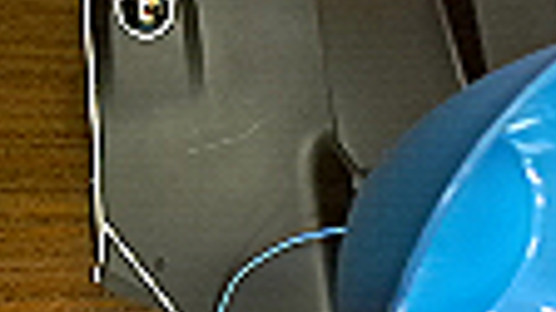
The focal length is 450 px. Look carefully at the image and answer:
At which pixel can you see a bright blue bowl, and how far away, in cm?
(538, 220), 17.6 cm

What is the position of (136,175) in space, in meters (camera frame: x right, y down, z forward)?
(-0.128, 0.018, 0.403)

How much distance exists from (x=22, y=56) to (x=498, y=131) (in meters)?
0.684

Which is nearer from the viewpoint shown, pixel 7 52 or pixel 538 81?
pixel 538 81

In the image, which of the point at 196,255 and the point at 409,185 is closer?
the point at 409,185

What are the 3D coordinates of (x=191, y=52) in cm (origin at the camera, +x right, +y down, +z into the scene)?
(-8.4, -10.1, 43.1)

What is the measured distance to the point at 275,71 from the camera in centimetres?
44.9

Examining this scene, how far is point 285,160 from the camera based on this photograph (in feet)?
1.428

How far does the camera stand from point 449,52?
55.2 cm

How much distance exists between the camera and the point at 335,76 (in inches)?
19.88

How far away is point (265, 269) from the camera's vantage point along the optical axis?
413 millimetres

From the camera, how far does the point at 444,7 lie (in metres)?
0.560

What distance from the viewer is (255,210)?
0.420 metres

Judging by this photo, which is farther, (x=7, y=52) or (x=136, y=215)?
(x=7, y=52)

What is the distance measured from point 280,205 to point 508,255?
10.34 inches

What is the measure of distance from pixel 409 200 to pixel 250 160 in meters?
0.320

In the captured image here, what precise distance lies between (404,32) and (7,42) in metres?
0.541

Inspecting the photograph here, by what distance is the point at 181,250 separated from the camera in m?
0.400
